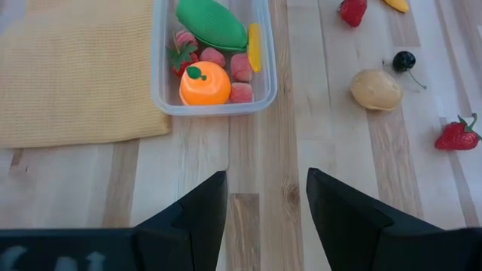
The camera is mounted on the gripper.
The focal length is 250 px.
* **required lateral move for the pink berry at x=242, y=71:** Left
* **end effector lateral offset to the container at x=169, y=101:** 0.086 m to the left
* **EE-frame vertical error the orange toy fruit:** 0.020 m up
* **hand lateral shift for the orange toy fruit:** 0.048 m to the left
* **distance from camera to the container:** 0.251 m
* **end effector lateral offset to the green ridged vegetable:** 0.051 m to the left
